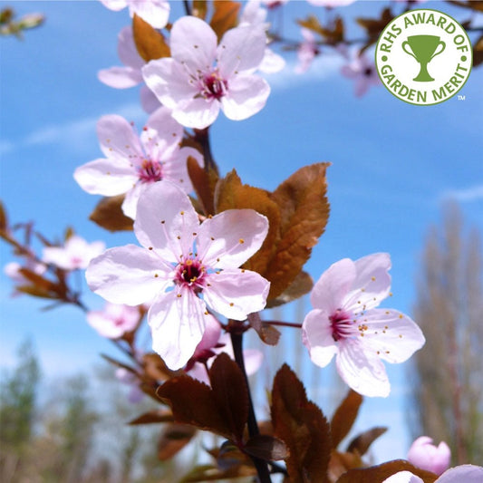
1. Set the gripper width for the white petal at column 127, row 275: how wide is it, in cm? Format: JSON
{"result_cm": 0.8}
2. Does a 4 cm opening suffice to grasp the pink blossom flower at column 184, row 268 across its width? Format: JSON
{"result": true}
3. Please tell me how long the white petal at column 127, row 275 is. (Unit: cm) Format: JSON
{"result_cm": 1.1}
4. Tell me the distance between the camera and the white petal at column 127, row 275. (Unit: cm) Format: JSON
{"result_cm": 11.2}
